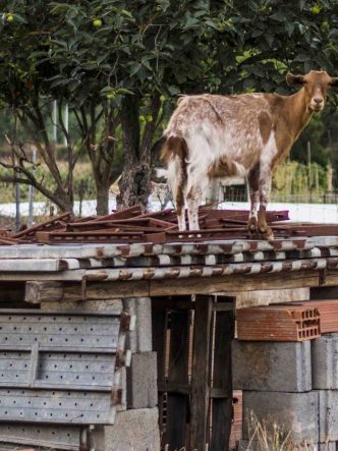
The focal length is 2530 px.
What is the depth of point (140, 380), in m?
14.500
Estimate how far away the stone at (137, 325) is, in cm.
1456.2
